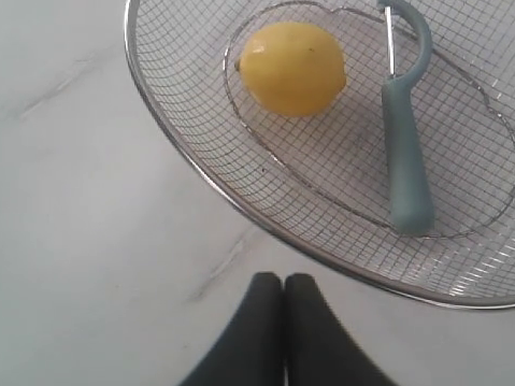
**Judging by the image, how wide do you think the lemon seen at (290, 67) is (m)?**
About 0.061 m.

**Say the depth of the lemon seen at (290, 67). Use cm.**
About 30.5 cm.

